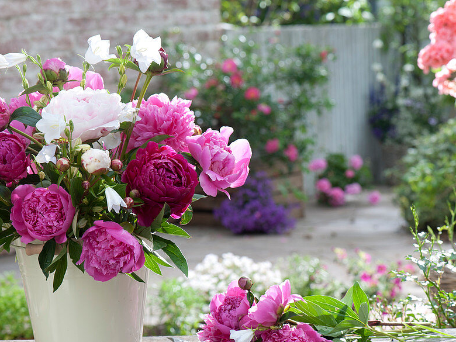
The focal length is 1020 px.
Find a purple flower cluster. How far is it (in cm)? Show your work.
Location: (255, 210)
Opposite edges: (216, 209), (295, 219)
Apparent size = √((295 - 216)² + (219 - 209)²) = 80 px
Actual size ≈ 36.3 cm
Distance from the camera = focal length × actual size / apparent size = 1020 × 36.3 / 80 = 462.8 cm
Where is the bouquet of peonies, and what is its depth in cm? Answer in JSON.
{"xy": [78, 163], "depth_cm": 128.7}
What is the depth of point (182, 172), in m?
1.263
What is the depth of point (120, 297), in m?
1.374
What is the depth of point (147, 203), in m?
1.282
